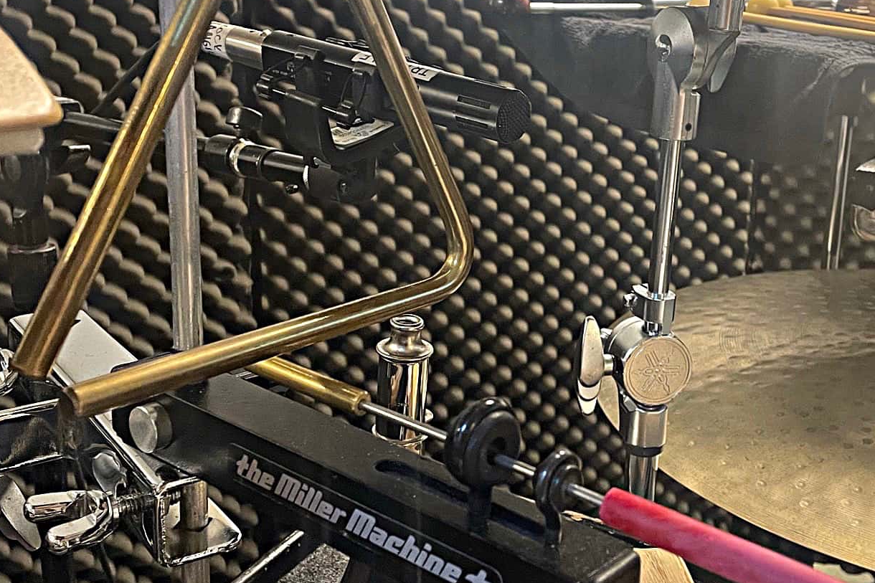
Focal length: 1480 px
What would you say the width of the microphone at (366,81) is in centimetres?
2.6 cm
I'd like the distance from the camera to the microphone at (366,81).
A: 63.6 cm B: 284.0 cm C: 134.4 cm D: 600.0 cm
A
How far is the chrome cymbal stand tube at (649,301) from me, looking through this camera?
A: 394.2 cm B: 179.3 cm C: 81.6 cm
C
